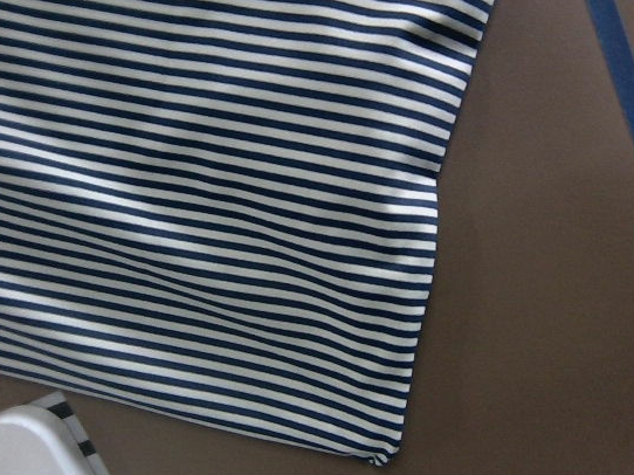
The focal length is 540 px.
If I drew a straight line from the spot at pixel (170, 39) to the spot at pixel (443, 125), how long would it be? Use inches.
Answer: Approximately 4.4 inches.
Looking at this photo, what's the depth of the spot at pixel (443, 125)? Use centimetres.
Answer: Approximately 21.0 centimetres.
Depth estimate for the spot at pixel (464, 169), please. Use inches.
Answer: Approximately 8.4 inches.
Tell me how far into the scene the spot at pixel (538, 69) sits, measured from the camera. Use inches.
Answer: Approximately 8.1 inches.
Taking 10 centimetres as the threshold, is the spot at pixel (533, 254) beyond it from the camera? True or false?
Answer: True.
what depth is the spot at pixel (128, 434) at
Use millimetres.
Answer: Approximately 241 millimetres.
